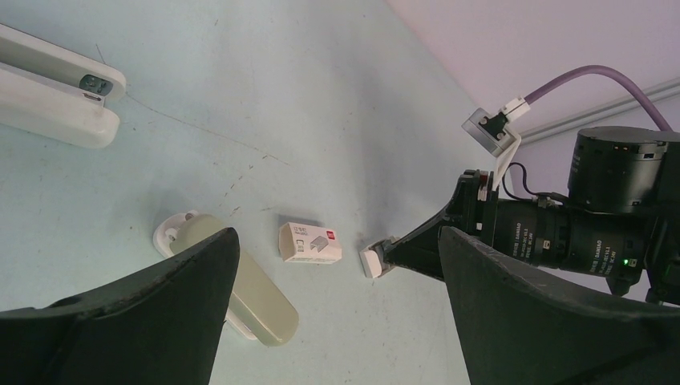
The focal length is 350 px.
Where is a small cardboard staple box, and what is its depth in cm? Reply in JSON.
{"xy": [308, 242], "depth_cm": 28.8}
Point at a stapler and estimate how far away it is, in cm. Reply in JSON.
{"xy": [58, 86], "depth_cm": 18.2}
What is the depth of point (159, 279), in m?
0.089
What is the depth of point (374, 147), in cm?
44.3
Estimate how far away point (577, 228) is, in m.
0.269
